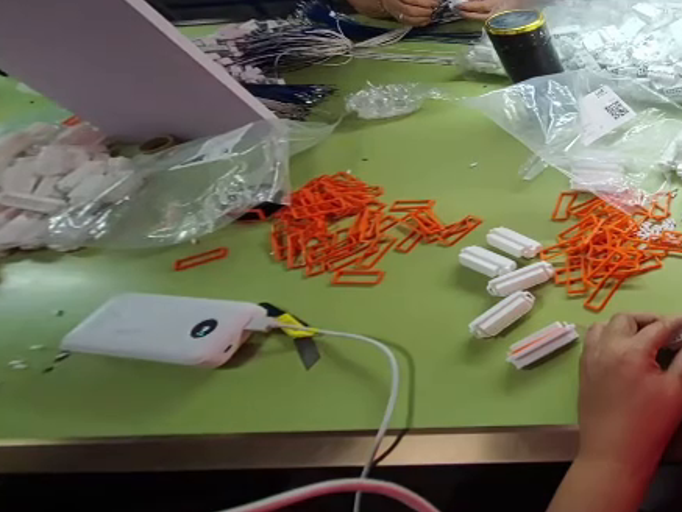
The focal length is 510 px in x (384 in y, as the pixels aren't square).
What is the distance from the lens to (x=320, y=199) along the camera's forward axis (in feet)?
2.199

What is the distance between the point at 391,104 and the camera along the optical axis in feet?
2.421

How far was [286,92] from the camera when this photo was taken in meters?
0.895

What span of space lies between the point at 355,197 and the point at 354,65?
422 millimetres

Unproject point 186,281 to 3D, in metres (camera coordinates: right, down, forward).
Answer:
(-0.133, 0.028, 0.700)

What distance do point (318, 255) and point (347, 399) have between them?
202 mm

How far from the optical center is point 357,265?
0.591m

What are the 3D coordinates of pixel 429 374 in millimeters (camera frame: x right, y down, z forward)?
(63, 127, 467)

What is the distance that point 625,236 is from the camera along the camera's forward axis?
0.433 meters

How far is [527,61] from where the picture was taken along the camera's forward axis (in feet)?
1.742

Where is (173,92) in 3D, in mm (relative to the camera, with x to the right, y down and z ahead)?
(-191, -276, 841)

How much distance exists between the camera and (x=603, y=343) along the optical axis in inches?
13.72

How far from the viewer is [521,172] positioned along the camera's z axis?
566 millimetres

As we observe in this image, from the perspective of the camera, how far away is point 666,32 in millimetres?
507
